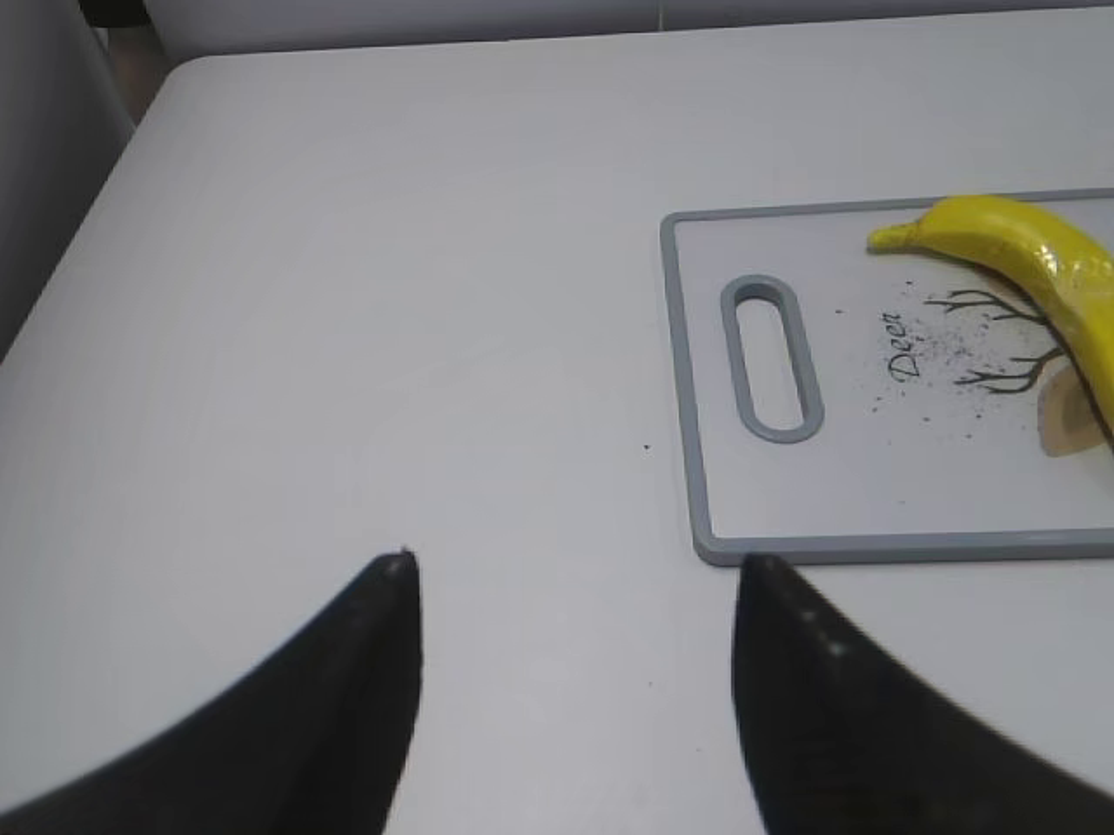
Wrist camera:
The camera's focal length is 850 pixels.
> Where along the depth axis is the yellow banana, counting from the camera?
~0.424m
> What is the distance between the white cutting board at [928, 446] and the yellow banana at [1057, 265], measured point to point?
~0.118m
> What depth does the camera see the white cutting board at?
~0.398m
